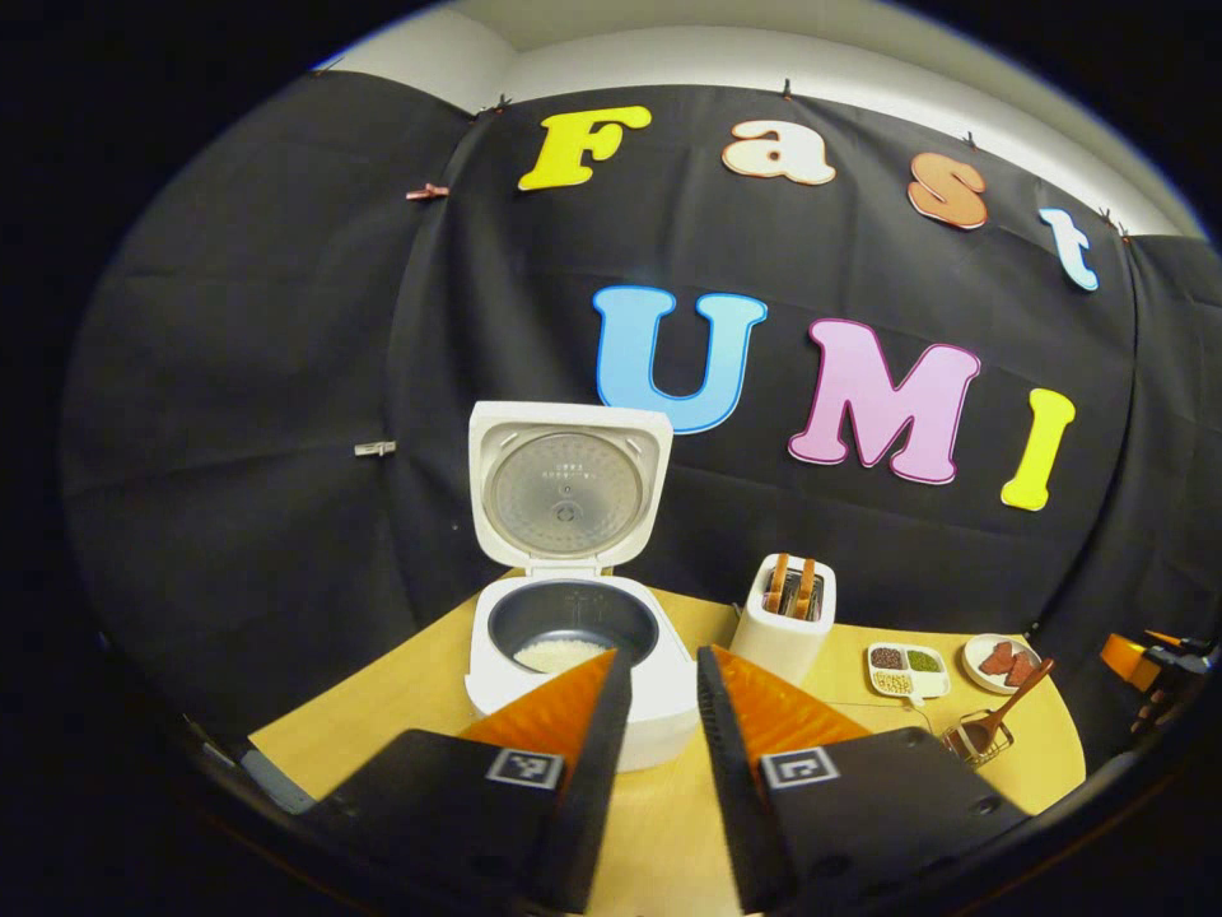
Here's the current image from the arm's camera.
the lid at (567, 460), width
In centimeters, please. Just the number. 24.4
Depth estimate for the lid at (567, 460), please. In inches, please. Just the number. 18.7
